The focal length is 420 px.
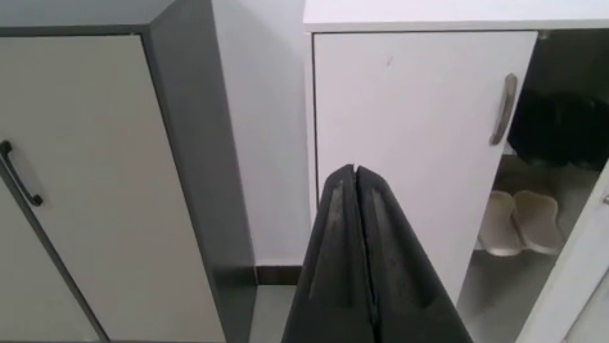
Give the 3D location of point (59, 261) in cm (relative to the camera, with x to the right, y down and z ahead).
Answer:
(-43.8, 16.2, 75.9)

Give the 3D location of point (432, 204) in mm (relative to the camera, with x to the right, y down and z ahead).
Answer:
(201, 53, 651)

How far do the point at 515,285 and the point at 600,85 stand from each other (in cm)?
49.2

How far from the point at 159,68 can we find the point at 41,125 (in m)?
0.197

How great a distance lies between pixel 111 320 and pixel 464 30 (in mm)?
839

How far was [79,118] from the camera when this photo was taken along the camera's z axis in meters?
0.587

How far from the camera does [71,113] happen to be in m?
0.583

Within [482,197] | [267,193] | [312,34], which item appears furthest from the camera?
[267,193]

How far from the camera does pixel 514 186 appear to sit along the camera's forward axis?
0.910 metres

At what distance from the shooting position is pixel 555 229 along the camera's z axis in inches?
31.73

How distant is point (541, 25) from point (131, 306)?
2.750 feet

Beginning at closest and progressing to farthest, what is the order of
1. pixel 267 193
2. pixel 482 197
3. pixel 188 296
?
pixel 482 197 → pixel 188 296 → pixel 267 193

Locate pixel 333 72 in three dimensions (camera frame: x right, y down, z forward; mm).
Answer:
(37, -122, 530)

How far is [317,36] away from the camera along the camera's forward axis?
0.507 metres

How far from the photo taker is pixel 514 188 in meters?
0.904

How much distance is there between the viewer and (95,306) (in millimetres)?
837

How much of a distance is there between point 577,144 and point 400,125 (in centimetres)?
33.0

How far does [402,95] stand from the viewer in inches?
21.51

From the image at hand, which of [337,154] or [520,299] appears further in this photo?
[520,299]

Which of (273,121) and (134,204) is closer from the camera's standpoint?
(134,204)

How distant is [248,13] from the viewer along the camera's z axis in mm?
791

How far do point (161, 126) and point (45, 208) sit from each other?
10.53 inches

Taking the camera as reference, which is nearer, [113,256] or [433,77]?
[433,77]
